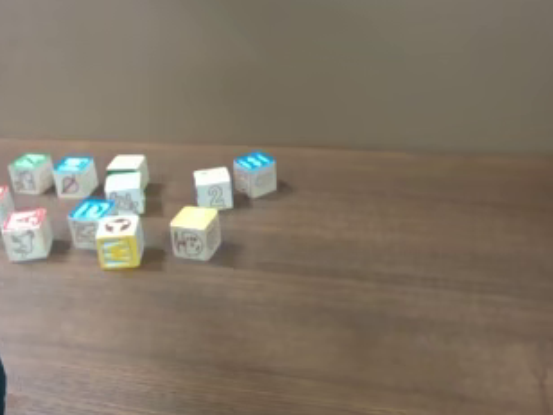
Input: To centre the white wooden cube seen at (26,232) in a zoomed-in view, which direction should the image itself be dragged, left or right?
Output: right
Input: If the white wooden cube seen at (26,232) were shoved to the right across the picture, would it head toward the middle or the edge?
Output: the middle
